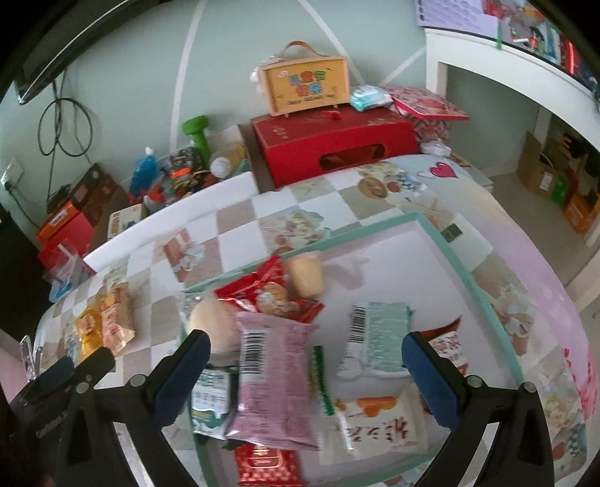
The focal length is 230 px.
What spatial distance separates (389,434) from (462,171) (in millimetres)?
420

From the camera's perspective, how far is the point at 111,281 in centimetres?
29.9

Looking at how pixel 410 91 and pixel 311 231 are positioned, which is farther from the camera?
pixel 410 91

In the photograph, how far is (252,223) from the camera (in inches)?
12.34

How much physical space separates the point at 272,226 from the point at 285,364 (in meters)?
0.201

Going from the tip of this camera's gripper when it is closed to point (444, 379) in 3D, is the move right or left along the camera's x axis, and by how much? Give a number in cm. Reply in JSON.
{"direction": "right", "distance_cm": 5.0}

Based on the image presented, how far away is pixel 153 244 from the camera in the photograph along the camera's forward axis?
1.080 ft

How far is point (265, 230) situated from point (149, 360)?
0.759 feet

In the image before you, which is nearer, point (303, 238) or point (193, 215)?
point (303, 238)

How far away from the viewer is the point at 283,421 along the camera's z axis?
0.121 metres

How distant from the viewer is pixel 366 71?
0.476 metres

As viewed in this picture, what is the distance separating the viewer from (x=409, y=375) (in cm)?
16.8

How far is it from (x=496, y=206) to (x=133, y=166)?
0.855 meters

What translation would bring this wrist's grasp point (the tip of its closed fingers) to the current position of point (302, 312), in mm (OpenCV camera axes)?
(-2, 8, 83)

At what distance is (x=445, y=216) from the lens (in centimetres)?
24.8

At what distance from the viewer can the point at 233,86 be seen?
0.433m

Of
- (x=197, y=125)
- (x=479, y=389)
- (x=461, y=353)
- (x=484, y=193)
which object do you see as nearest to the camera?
(x=479, y=389)

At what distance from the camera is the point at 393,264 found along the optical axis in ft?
0.785

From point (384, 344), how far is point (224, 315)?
140 mm

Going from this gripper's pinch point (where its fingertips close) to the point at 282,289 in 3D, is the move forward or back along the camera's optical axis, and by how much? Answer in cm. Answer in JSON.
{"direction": "forward", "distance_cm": 6.8}

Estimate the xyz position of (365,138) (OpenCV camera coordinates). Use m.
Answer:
(0.122, -0.250, 0.399)

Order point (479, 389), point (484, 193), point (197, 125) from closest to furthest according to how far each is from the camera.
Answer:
point (479, 389), point (484, 193), point (197, 125)

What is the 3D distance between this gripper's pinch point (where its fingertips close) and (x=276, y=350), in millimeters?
34

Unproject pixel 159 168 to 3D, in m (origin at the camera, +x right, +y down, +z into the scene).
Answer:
(-0.389, -0.258, 0.493)

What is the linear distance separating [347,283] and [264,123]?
0.442 metres

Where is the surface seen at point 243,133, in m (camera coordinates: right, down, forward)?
(-0.159, -0.348, 0.526)

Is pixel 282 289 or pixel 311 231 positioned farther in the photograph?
pixel 311 231
